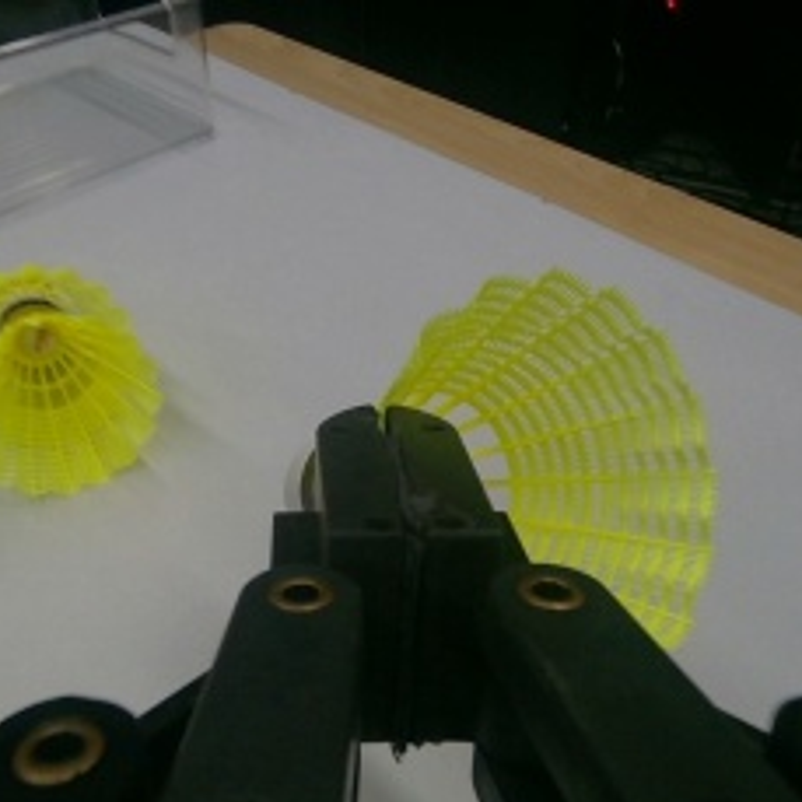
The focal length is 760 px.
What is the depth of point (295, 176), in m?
0.412
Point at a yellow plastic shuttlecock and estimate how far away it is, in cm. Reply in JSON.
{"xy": [47, 365], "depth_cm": 27.2}
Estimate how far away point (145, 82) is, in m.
0.398
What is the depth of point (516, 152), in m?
0.466
